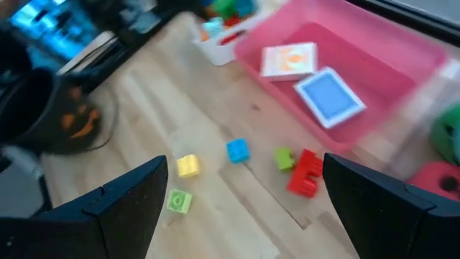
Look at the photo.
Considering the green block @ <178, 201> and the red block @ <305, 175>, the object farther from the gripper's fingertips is the green block.
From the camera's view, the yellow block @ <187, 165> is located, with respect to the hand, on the left.
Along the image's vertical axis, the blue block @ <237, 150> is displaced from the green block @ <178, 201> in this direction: up.
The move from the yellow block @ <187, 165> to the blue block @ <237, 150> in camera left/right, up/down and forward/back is 0.085 m to the right, 0.028 m up and 0.020 m back.
